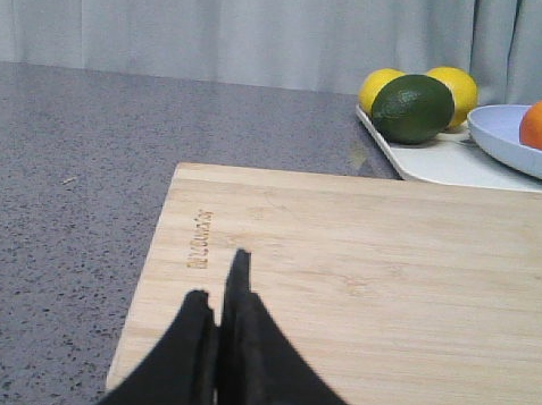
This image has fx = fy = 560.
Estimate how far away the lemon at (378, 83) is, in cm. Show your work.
Physical size ~ 5.7 cm
Endpoints: (360, 106), (391, 68)
Size in the image = sqrt((391 - 360)**2 + (106 - 68)**2) = 49 px
Distance = focal length * physical size / size in the image = 560 * 5.7 / 49 = 65.1 cm
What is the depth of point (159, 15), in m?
0.738
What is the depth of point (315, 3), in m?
0.724
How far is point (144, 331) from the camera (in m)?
0.226
